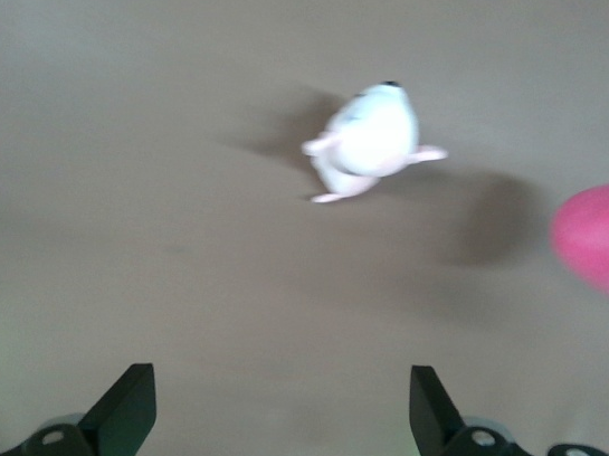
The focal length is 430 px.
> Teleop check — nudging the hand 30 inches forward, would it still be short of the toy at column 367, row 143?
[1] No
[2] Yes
1
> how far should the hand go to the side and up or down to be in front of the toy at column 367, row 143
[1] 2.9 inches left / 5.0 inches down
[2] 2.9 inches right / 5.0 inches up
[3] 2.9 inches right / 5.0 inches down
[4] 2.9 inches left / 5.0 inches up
2
